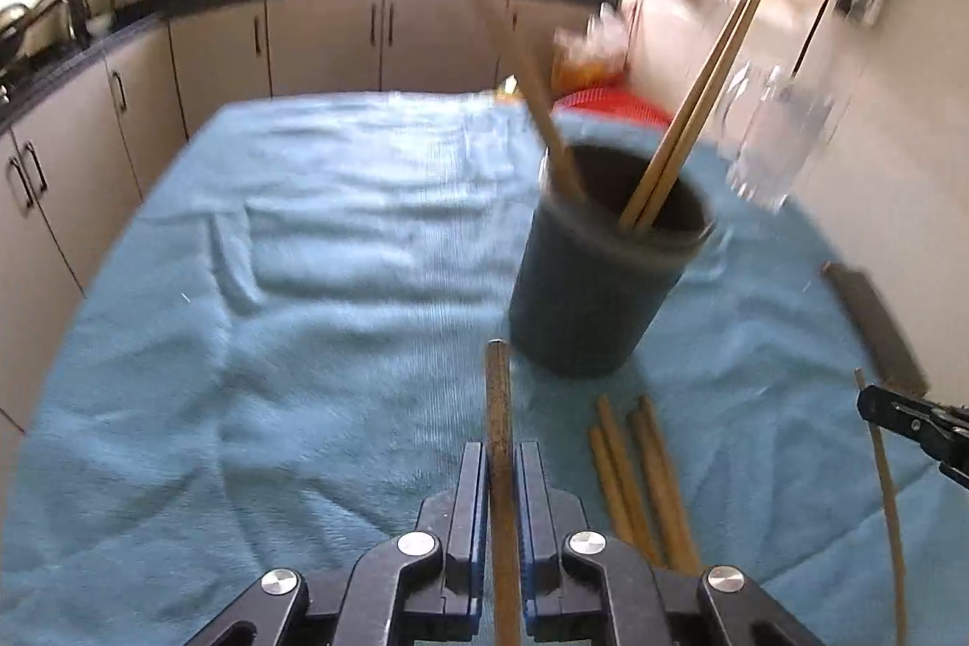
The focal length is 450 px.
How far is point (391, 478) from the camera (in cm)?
18.6
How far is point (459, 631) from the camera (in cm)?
6.6
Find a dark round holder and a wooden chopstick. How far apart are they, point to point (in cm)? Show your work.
Dark round holder: at (591, 284), depth ≈ 18.6 cm
Wooden chopstick: at (487, 2), depth ≈ 12.6 cm
Gap in the image plane ≈ 10.6 cm
Depth gap = 18.6 - 12.6 = 6.0 cm
Distance = sqrt(gap in the image plane^2 + depth gap^2) = sqrt(10.6^2 + 6.0^2) = 12.2 cm
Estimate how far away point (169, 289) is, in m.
0.225
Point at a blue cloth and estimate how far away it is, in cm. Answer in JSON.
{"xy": [265, 382], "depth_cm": 20.2}
